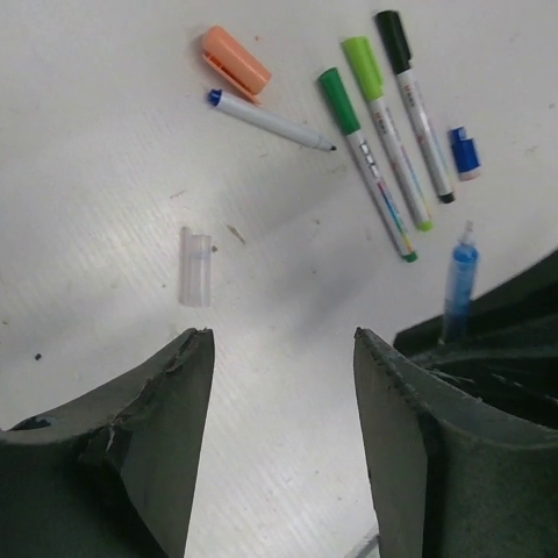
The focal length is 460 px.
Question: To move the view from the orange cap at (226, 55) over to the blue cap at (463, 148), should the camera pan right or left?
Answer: right

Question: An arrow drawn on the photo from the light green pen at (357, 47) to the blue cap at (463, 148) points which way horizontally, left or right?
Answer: right

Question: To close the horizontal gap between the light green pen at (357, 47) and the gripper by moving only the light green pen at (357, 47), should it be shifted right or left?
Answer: left

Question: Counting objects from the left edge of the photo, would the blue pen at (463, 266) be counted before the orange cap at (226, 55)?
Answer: no

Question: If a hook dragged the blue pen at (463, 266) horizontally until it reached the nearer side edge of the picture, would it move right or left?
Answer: right

